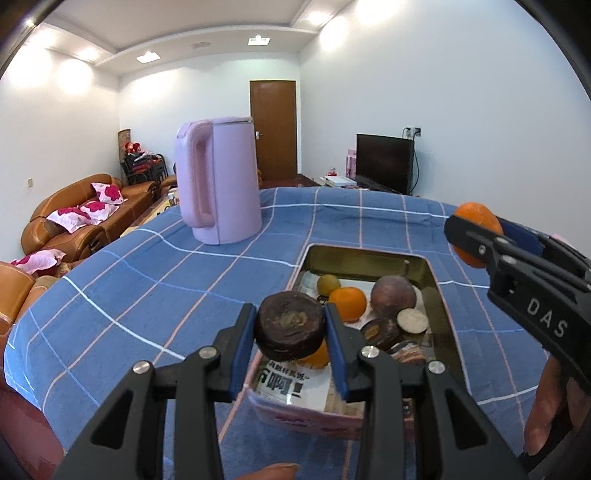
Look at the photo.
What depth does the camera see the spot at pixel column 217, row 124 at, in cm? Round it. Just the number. 29
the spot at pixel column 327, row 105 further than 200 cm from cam yep
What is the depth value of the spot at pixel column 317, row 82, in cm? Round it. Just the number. 276
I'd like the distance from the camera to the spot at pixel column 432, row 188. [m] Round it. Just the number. 1.34
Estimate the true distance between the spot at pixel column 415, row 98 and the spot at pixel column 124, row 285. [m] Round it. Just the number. 1.95
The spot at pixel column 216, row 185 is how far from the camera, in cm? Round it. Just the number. 33
